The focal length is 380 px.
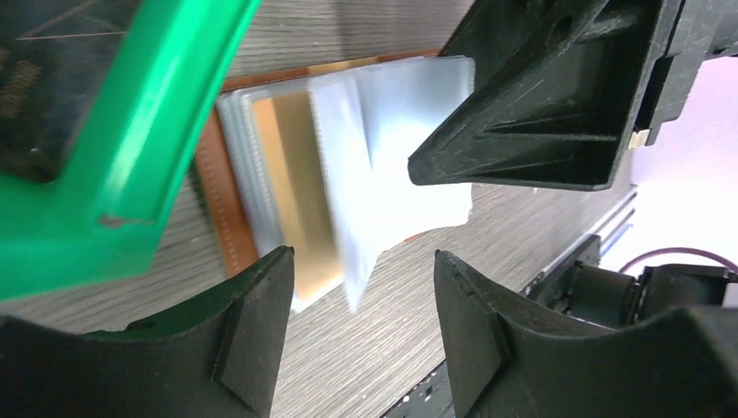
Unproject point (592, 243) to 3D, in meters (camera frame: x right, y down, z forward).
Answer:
(0.285, 0.041, 0.476)

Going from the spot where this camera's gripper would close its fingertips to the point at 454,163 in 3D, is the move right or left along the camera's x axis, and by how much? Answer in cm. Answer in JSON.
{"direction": "right", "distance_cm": 3.8}

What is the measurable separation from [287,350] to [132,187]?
0.397 feet

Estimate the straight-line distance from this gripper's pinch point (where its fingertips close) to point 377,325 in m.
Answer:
0.094

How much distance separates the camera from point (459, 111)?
0.147m

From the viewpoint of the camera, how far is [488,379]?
81 mm

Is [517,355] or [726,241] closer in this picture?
[517,355]

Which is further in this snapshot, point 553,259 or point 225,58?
point 553,259

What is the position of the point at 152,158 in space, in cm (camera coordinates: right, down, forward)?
(-5.5, -1.3, 9.5)

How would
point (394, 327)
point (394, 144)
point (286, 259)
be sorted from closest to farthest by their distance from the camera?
point (286, 259), point (394, 144), point (394, 327)

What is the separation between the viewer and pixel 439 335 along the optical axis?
279 millimetres

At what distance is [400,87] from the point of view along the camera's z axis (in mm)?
187

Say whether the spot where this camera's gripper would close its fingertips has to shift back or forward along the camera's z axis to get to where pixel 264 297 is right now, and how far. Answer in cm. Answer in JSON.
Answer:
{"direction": "back", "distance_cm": 4.3}

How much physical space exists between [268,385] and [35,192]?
0.079 m

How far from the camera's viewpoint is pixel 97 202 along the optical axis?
0.083 metres

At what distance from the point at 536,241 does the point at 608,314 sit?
0.382 ft

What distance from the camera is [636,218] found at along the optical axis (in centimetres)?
65.1

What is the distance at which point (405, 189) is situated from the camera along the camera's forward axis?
202mm

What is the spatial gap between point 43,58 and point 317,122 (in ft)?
0.265

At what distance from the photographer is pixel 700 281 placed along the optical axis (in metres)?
0.340

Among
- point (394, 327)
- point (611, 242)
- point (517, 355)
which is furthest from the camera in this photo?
point (611, 242)

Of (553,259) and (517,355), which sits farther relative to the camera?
(553,259)

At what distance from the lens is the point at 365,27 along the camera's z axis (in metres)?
0.186

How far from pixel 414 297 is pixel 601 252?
0.426 metres

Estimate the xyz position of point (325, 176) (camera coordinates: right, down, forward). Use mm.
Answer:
(-17, -14, 148)

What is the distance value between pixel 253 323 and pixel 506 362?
0.061m

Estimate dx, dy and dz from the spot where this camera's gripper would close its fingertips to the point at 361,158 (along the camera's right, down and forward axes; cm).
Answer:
(-0.1, -4.3, 2.9)
